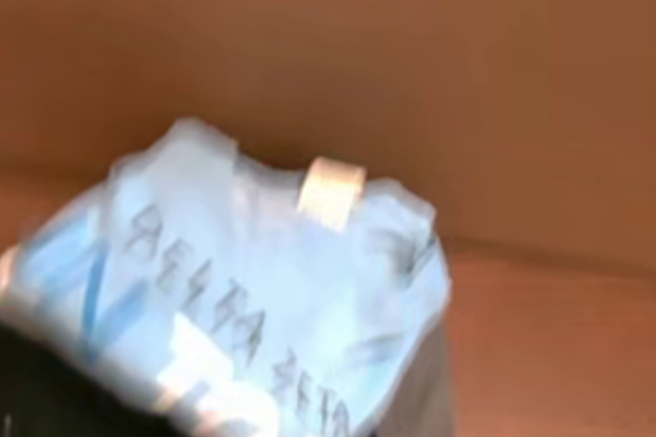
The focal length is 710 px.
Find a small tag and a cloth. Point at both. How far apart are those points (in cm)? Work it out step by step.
Small tag: at (331, 191), depth ≈ 38.6 cm
Cloth: at (243, 317), depth ≈ 34.0 cm
Offset across the image ≈ 7.5 cm
Depth offset = 38.6 − 34.0 = 4.6 cm
Straight-line distance = √(offset across the image² + depth offset²) = √(7.5² + 4.6²) = 8.8 cm
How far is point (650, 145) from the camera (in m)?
0.440
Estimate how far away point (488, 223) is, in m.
0.537
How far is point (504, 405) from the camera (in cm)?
50.6
